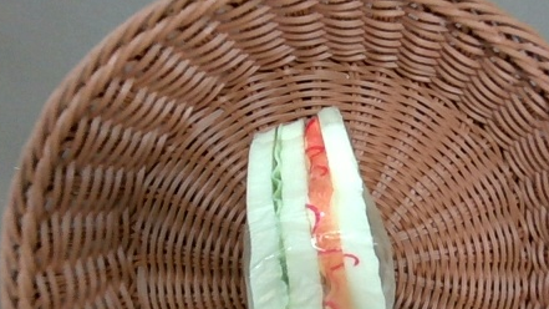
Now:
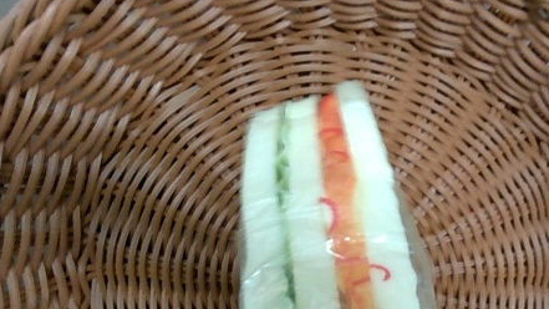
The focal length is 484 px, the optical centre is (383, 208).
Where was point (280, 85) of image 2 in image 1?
[288, 108]
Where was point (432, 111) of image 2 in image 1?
[412, 127]
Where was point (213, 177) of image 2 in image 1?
[234, 183]
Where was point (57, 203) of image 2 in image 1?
[112, 206]
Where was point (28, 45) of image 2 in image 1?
[96, 86]
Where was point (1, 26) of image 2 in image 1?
[76, 72]
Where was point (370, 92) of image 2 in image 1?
[360, 113]
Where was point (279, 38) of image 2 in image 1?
[286, 69]
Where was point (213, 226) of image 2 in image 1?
[235, 222]
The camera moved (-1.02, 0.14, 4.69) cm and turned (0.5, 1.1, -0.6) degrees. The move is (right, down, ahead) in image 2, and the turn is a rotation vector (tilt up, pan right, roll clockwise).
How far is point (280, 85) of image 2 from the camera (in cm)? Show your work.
Same point in image 1: (288, 108)
Lens distortion: small
Without the rotation = (288, 108) rotated by (-0.5, -1.1, 0.6) degrees = (280, 111)
Disparity in y = 111 − 85 = 26 px
Pixels from centre = 111 − 208 = -97 px
Depth = (focal length × move down − pixels from centre × move ahead) ÷ disparity = (484 × 0.14 − (-97) × 4.69) ÷ 26 = (67.76 − (-454.93)) ÷ 26 = 522.69 ÷ 26 = 20.1 cm
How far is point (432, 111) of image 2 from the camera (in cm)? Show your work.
Same point in image 1: (412, 127)
Lens distortion: small
Without the rotation = (412, 127) rotated by (-0.5, -1.1, 0.6) degrees = (403, 132)
Disparity in x = 403 − 432 = -29 px
Pixels from centre = 403 − 383 = 20 px
Depth = (focal length × move right − pixels from centre × move ahead) ÷ disparity = (484 × (-1.02) − 20 × 4.69) ÷ (-29) = (-493.68 − 93.8) ÷ (-29) = -587.48 ÷ (-29) = 20.3 cm
